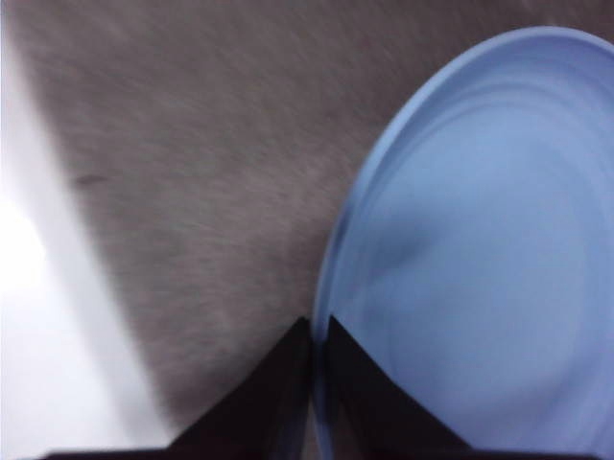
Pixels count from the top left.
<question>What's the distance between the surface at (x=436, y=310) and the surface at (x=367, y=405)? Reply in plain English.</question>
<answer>About 8.0 cm.</answer>
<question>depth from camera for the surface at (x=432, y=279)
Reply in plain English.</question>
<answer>It's about 14.8 cm away.</answer>
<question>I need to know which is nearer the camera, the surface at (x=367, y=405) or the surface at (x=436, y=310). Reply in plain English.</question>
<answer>The surface at (x=367, y=405).</answer>
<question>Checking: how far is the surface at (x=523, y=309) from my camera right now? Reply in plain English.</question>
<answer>Looks like 16.5 cm.</answer>
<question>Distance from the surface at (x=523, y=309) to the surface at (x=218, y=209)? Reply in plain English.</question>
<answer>~12.8 cm</answer>
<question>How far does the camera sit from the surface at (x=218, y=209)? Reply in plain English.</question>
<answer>Estimated at 18.4 cm.</answer>
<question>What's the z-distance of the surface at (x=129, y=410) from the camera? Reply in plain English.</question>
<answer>Somewhere near 17.3 cm.</answer>
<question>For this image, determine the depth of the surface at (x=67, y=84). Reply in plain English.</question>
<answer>Its depth is about 17.4 cm.</answer>
